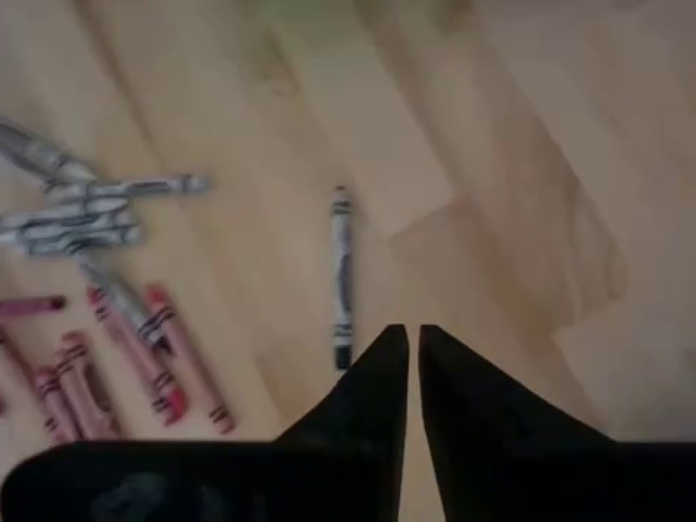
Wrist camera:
Estimate how far the wooden bench near (x=608, y=173) lies from the thin silver-grey paper-wrapped crayon near (x=341, y=276) in the physical scene.
[1] 24.8 cm
[2] 13.4 cm
[3] 7.3 cm
[4] 4.0 cm
[2] 13.4 cm
I want to know how far the spot at pixel (x=673, y=258) is from the camera.
[1] 10.1 cm
[2] 5.1 cm
[3] 39.7 cm
[4] 20.1 cm
[4] 20.1 cm
Next, the distance between the spot at pixel (x=167, y=409) and the spot at pixel (x=409, y=128).
[1] 19.6 cm
[2] 31.3 cm
[1] 19.6 cm
Depth of the spot at pixel (x=163, y=132) minus depth of the wooden bench near (x=608, y=173)?
[1] 3.8 cm
[2] 5.7 cm
[2] 5.7 cm
Judging from the image, how far is the spot at pixel (x=79, y=415) from the spot at pixel (x=325, y=147)?
[1] 13.2 cm
[2] 20.3 cm
[2] 20.3 cm
